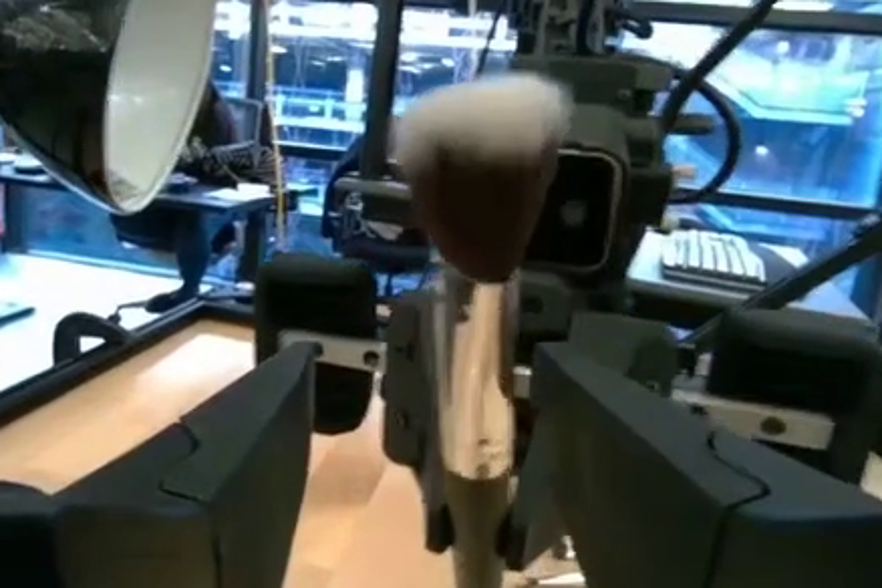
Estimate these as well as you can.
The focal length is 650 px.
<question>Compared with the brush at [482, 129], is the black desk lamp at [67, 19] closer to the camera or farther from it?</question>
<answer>farther</answer>
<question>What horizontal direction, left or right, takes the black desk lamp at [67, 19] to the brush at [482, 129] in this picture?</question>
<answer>right</answer>
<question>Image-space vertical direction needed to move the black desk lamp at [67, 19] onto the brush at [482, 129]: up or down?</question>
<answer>down</answer>
